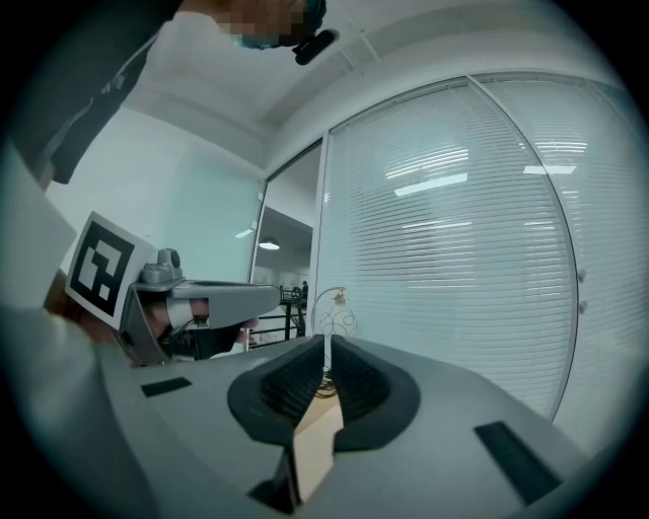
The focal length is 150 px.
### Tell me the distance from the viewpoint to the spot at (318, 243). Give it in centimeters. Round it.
About 84 centimeters.

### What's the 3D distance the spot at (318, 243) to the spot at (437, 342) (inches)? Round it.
~28 inches

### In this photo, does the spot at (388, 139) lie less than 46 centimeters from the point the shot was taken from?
nope

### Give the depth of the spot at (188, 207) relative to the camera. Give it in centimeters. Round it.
About 105 centimeters from the camera.

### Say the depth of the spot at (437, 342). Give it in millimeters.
Depth: 410 millimeters.

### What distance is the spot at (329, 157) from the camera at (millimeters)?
Its depth is about 979 millimeters.

